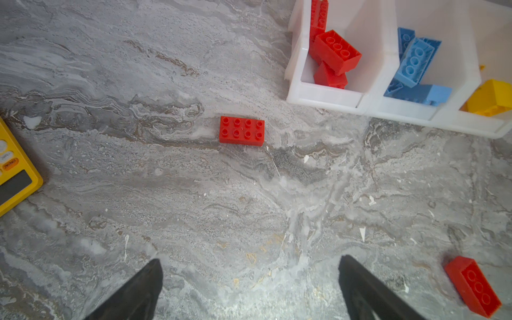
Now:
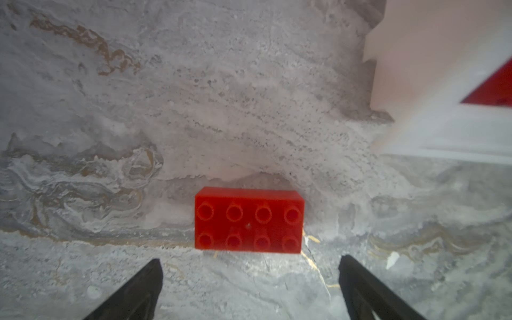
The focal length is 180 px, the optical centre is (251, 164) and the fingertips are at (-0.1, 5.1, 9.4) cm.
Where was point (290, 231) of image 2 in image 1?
[259, 130]
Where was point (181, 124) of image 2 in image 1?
[213, 96]
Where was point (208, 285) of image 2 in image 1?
[220, 169]
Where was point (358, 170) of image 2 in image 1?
[287, 119]
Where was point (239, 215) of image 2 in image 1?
[238, 123]
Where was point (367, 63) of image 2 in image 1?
[285, 80]
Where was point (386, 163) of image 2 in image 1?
[298, 117]
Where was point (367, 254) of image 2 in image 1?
[295, 155]
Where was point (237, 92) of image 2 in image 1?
[237, 86]
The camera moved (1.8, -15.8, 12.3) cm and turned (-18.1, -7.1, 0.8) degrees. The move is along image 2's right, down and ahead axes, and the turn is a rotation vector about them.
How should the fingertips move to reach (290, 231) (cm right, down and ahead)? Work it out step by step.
Match in image 1: (259, 130)
Lens distortion: small
Corrected for the turn = (259, 130) rotated by (18.1, 7.1, -0.8) degrees = (283, 64)
Disparity in y = 64 − 231 = -167 px
Pixels from centre = 64 − 164 = -100 px
Depth = (focal length × move down − pixels from centre × move ahead) / disparity = (180 × (-15.8) − (-100) × 12.3) / (-167) = (-2844 − (-1230)) / (-167) = -1614 / (-167) = 9.7 cm
Right of the camera ≈ 2.1 cm
Down from the camera ≈ 3.3 cm
From the fingertips = (right, down, depth) − fingertips = (2.1, 3.3, 9.7) − (-0.1, 5.1, 9.4) = (2.2, -1.8, 0.3) cm
Would the fingertips close on that exact spot? maybe
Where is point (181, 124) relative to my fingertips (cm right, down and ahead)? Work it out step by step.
Match in image 1: (213, 96)
Lens distortion: small, but non-square pixels can throw off triangulation
Depth by eye ≈ 11.8 cm
Right of the camera ≈ -4.5 cm
Down from the camera ≈ -2.5 cm
From the fingertips = (right, down, depth) − fingertips = (-4.5, -2.5, 11.8) − (-0.1, 5.1, 9.4) = (-4.4, -7.6, 2.4) cm
Would the fingertips close on that exact spot? no
